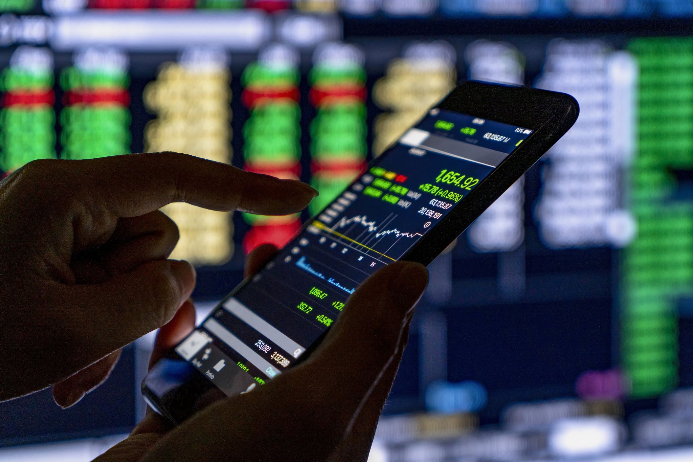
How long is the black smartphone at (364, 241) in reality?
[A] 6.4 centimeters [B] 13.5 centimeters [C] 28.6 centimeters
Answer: B
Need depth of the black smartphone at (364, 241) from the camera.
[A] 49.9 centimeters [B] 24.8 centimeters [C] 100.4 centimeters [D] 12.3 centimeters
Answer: B
